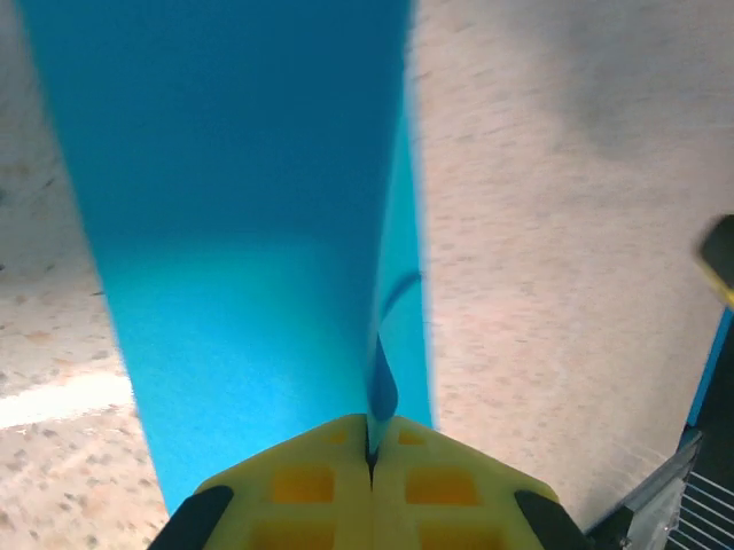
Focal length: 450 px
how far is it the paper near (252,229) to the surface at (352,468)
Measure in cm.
Roughly 8.1 cm.
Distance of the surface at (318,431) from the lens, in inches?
3.2 in or so.
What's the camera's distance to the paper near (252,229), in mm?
Around 130 mm.
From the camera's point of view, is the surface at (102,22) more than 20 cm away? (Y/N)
N
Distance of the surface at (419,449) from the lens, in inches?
About 2.9 in from the camera.
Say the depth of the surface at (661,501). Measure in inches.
Looks like 21.0 in.
